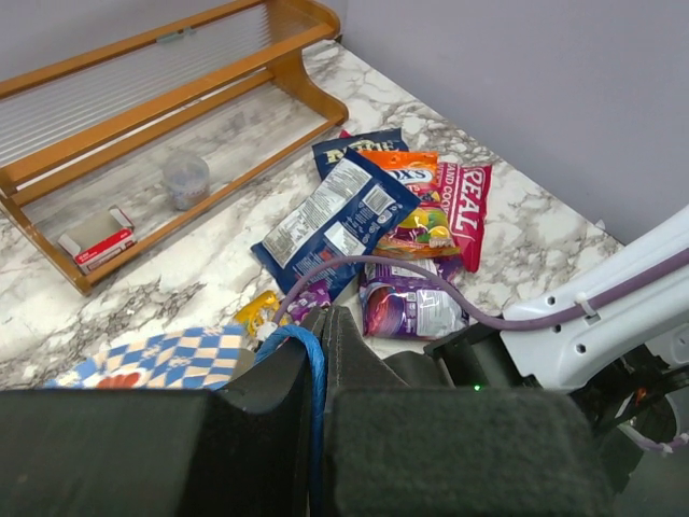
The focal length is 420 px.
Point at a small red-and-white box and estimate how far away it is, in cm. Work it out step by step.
Pixel: (101, 237)
Opposite edges: (71, 255), (129, 220)
Size in pixels = √((129 − 71)² + (255 − 220)²) = 68 px
True size ≈ 7.8 cm
Depth = focal length × true size / size in pixels = 420 × 7.8 / 68 = 48.2 cm
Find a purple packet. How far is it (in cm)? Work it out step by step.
Pixel: (314, 296)
Opposite edges: (288, 313), (327, 290)
Size in pixels = √((327 − 288)² + (313 − 290)²) = 45 px
True size ≈ 5.3 cm
Depth = focal length × true size / size in pixels = 420 × 5.3 / 45 = 49.5 cm
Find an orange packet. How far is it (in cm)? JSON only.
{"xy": [422, 236], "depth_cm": 54.3}
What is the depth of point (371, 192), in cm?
52.8
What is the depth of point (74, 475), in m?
0.029
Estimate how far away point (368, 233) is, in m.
0.508
